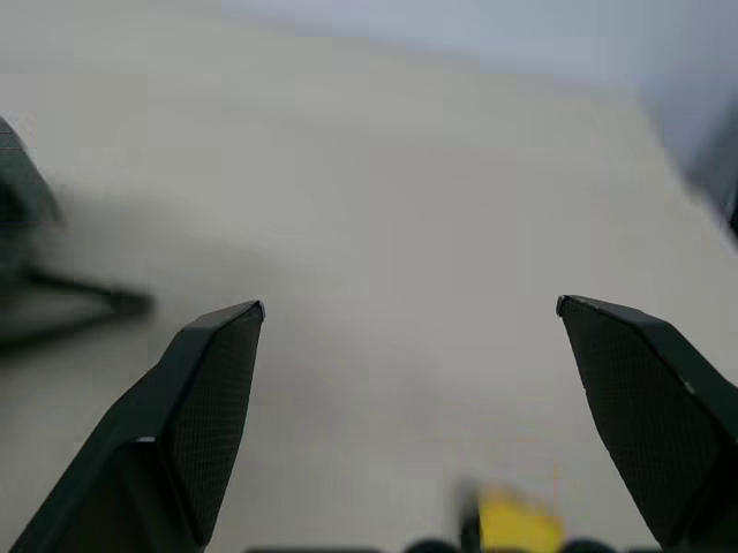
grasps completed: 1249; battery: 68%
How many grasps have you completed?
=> I have completed 1249 grasps.
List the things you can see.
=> Two dark gripper fingers, a pale surface, a blurry yellow object, a blurry dark object at the left
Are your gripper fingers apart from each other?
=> Yes, they're apart.
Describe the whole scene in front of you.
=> Two dark, textured gripper fingers reach in from the left and right over a mostly bare, pale surface. A blurry yellow object sits at the bottom edge, and a dark, out-of-focus object with a thin protruding part is at the left. The background is blurred, with a bluish-grey area beyond the surface at the top right.
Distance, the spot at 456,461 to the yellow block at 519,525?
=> 37 mm
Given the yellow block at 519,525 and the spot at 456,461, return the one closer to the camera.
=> the yellow block at 519,525
